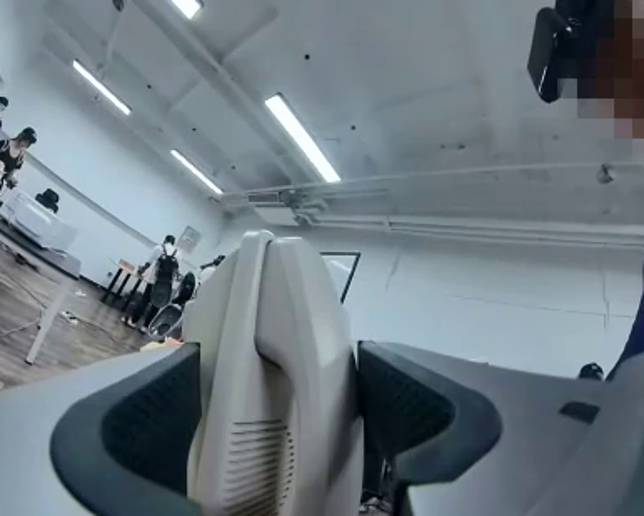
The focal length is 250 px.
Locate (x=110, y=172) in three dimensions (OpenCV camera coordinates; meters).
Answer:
(-4.187, -1.624, 3.761)

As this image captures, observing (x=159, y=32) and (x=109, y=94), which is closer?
(x=159, y=32)

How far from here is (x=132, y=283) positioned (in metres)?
4.155

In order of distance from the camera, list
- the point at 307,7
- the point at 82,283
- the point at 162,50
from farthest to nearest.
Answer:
the point at 82,283
the point at 162,50
the point at 307,7

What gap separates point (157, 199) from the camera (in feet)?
15.314

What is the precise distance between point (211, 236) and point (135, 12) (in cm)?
491.6

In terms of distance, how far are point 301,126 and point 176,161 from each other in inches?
149.36

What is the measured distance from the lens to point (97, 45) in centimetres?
220.3

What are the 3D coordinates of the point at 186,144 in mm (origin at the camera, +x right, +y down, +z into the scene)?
(-2464, -2065, 3867)

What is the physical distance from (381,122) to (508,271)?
2.332m

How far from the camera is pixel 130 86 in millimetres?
2857

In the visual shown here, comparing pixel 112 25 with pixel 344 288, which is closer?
pixel 344 288

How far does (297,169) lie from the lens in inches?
155.74

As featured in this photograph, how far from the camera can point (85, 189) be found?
11.347ft

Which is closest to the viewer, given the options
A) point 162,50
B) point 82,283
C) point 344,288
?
point 344,288

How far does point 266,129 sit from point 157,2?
2.268 m

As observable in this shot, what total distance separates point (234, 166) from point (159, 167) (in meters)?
1.790

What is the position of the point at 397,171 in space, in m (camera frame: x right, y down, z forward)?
(1.181, -1.290, 3.668)

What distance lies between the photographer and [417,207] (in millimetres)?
3626

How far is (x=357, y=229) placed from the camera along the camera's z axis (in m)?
4.057

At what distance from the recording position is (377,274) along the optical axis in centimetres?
348.2

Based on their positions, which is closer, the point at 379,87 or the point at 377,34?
the point at 377,34

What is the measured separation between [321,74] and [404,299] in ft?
9.534
